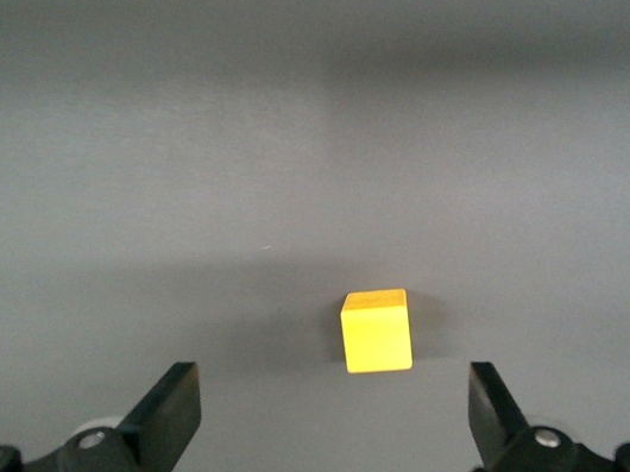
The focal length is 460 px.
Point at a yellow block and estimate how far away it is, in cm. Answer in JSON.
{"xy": [373, 315], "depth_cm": 34.6}
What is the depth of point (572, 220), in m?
0.375
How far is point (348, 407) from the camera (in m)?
0.410
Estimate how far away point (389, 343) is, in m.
0.348
